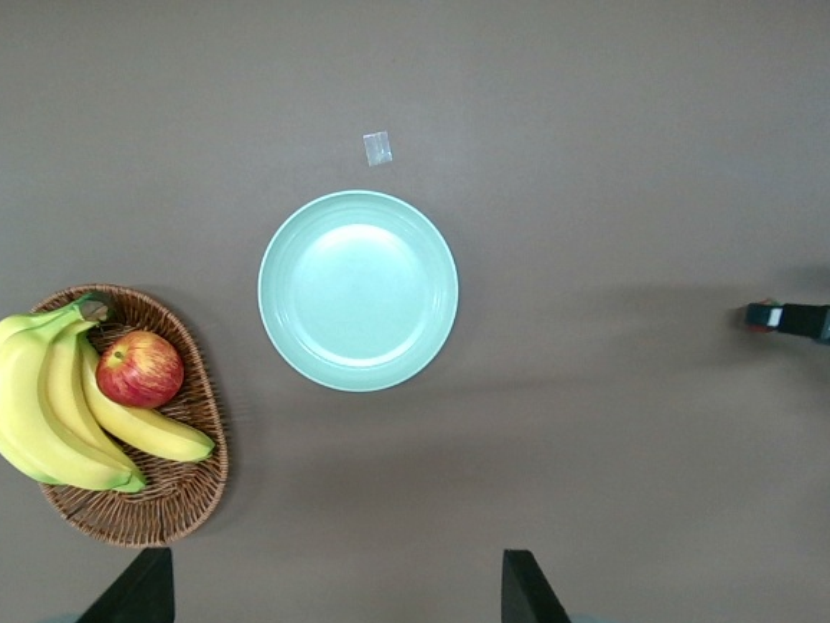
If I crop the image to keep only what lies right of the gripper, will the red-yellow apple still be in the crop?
no

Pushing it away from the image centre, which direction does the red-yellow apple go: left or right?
left

